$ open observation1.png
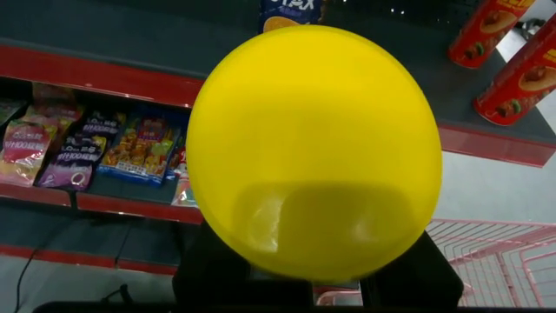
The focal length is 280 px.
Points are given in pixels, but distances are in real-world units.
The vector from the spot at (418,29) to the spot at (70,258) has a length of 50 inches.
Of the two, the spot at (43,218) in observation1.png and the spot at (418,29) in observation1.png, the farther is the spot at (43,218) in observation1.png.
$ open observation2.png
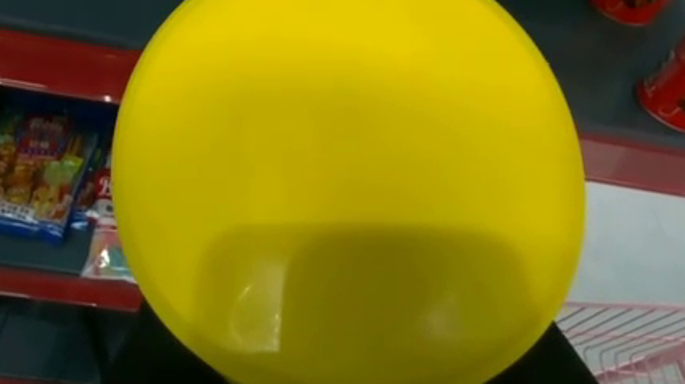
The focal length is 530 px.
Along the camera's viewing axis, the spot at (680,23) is 23 inches out.
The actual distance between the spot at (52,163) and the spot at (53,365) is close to 19 inches.
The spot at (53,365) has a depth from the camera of 38 inches.
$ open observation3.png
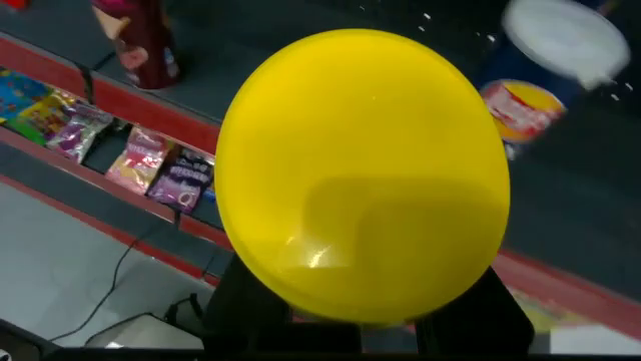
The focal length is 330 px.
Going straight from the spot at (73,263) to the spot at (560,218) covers 55 inches.
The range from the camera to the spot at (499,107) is 9 inches.
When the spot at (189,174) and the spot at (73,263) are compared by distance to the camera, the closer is the spot at (189,174).
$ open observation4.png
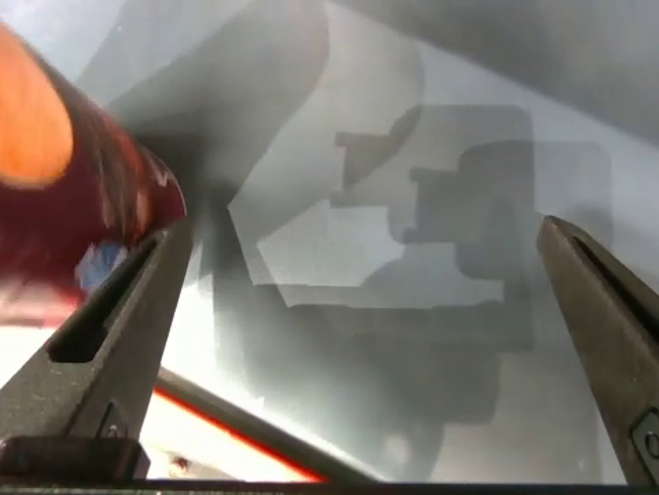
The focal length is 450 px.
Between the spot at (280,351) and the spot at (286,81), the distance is 4 inches.
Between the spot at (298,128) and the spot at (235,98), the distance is 1 inch.
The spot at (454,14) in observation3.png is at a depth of 19 inches.
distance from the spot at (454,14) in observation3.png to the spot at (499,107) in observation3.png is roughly 13 inches
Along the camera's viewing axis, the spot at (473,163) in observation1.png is 63 inches out.
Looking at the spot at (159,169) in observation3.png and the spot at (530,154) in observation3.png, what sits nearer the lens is the spot at (530,154) in observation3.png.
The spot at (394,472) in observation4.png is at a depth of 5 inches.
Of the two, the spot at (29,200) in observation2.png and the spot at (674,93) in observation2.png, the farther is the spot at (29,200) in observation2.png.
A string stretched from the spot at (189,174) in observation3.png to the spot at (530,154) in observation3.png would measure 27 inches.
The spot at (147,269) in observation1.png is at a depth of 40 inches.
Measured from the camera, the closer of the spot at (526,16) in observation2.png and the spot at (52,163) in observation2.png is the spot at (526,16) in observation2.png.
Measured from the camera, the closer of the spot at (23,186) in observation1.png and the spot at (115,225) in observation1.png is the spot at (23,186) in observation1.png.
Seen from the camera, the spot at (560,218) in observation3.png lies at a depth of 15 inches.
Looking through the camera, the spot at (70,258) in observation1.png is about 40 inches away.
